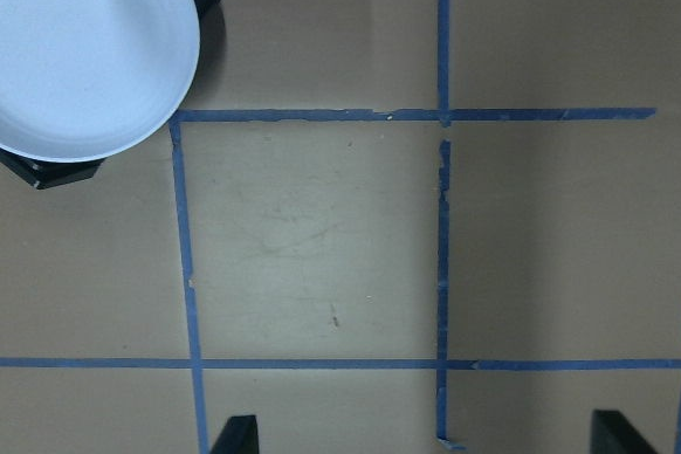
Question: The plate at <100, 33> — how much sideways and how much up or down to line up (mm)?
Answer: 247 left, 189 up

Question: Going 410 mm along the direction the fingers point: short of the plate at <100, 33> still?
Answer: no

